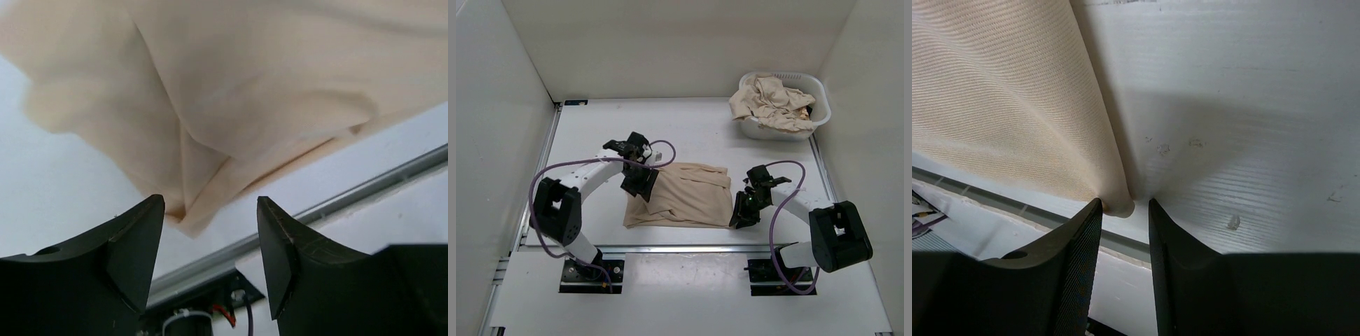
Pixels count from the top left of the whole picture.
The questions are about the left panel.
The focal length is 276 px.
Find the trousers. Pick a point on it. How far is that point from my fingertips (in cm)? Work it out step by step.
Where the fingertips would meet: at (208, 201), depth ≈ 14.9 cm
Trousers: at (266, 84), depth ≈ 17.5 cm
Forward = object depth - fingertip depth = 17.5 - 14.9 = 2.6 cm
Right of the fingertips ≈ 3.6 cm
Down from the fingertips ≈ -7.2 cm
Distance = √(forward² + right² + down²) = √(2.6² + 3.6² + (-7.2)²) = 8.5 cm
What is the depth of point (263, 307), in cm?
41.0
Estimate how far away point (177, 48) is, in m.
0.15
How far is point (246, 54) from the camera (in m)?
0.16
